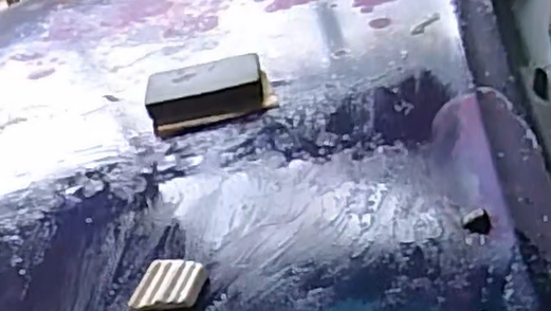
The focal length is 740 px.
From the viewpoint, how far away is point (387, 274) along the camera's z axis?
2.030 feet

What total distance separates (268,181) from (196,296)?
162mm

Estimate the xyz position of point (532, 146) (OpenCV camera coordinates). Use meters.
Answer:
(0.250, -0.009, 0.727)

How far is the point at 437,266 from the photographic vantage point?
2.023 ft

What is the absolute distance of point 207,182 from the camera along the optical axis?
76.9 centimetres

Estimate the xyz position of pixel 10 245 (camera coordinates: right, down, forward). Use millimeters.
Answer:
(-273, 93, 753)

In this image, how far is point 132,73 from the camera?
1.01m

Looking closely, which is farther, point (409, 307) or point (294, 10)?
point (294, 10)

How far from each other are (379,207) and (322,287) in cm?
10.7

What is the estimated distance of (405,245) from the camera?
0.64 meters

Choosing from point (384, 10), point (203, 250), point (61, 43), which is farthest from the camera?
point (61, 43)

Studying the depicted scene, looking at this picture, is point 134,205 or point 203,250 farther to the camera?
point 134,205

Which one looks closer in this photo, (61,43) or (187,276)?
(187,276)

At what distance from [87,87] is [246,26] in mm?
241

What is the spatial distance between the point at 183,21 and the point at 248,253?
1.784 feet

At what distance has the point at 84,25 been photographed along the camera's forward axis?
119.7 centimetres

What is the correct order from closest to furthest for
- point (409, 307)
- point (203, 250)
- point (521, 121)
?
1. point (409, 307)
2. point (203, 250)
3. point (521, 121)

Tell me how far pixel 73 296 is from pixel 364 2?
602 millimetres

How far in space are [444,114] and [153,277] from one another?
358mm

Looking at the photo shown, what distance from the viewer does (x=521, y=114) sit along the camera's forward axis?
0.77 metres

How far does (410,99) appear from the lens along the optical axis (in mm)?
828

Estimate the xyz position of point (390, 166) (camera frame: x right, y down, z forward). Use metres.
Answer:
(0.114, 0.011, 0.737)

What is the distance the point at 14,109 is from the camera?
3.394 feet
